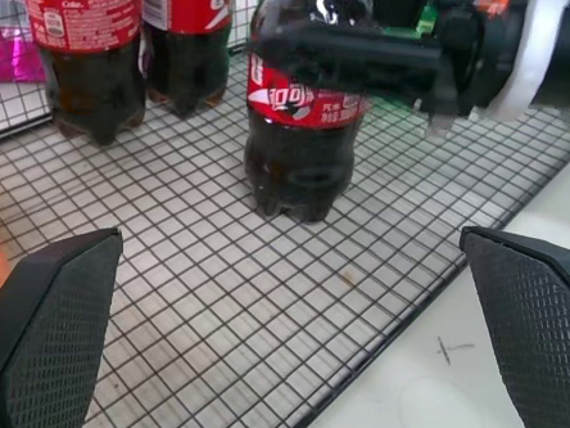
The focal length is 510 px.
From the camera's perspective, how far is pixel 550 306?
0.260 feet

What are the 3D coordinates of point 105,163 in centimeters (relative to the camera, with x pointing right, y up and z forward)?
(-11.1, 3.1, 30.7)

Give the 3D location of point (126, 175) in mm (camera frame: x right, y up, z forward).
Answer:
(-96, 23, 302)

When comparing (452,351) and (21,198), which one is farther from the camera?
(21,198)

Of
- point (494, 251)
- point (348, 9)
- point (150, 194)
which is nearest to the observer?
point (494, 251)

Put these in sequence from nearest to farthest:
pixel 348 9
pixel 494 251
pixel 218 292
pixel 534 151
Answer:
pixel 494 251
pixel 348 9
pixel 218 292
pixel 534 151

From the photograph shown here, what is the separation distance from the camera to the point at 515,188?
1.090 feet

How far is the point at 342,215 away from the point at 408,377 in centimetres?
10.1

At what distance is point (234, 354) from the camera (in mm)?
225

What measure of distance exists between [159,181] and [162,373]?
0.408 feet

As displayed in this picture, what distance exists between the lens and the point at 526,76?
194mm

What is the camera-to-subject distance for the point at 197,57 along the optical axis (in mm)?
315

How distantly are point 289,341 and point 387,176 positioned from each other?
0.14 m

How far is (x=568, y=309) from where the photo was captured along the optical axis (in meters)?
0.07

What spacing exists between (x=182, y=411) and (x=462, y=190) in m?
0.21

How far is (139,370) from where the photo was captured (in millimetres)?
213

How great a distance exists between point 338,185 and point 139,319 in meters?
0.12

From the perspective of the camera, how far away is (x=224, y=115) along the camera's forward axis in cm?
35.9

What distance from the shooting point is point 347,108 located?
0.24 m

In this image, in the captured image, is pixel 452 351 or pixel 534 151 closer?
pixel 452 351

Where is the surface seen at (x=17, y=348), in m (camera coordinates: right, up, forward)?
(-0.033, -0.017, 0.061)

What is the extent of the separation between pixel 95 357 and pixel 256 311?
0.523 ft

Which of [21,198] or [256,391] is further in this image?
[21,198]
